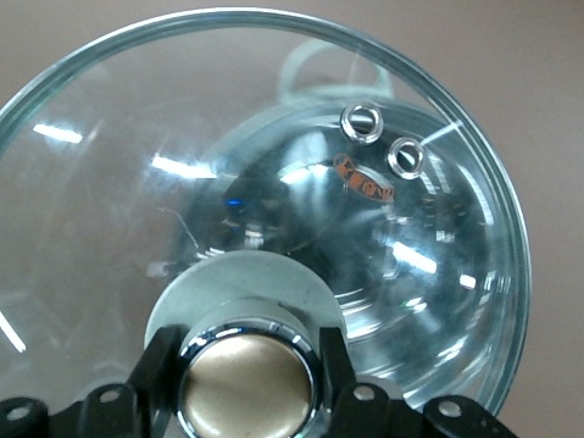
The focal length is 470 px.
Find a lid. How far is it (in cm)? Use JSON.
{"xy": [194, 137], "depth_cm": 23.3}
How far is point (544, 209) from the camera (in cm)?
45.6
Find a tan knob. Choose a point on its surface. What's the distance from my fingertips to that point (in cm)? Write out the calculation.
Where the fingertips would meet: pixel (248, 352), depth ≈ 16.4 cm
Tan knob: pixel (245, 403), depth ≈ 14.0 cm
Forward = object depth - fingertip depth = 14.0 - 16.4 = -2.4 cm
Right of the fingertips ≈ 0.1 cm
Down from the fingertips ≈ 0.6 cm
Distance = √(forward² + right² + down²) = √((-2.4)² + 0.1² + 0.6²) = 2.5 cm
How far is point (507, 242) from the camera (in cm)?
22.1
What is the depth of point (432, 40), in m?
0.426
